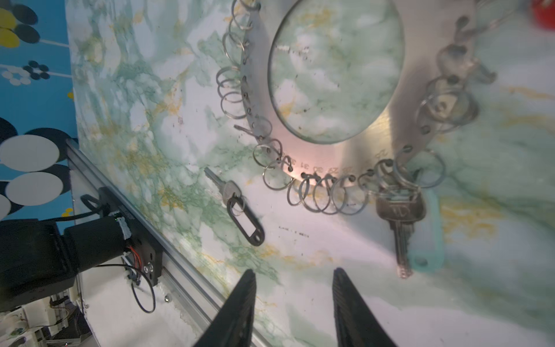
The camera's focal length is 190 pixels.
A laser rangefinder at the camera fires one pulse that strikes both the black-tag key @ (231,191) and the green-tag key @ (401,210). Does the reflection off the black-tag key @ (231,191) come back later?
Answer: yes
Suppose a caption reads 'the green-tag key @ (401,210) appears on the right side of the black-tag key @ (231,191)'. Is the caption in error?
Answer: no
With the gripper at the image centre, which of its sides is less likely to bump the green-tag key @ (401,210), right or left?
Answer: left
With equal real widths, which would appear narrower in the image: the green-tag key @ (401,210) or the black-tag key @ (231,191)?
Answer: the black-tag key
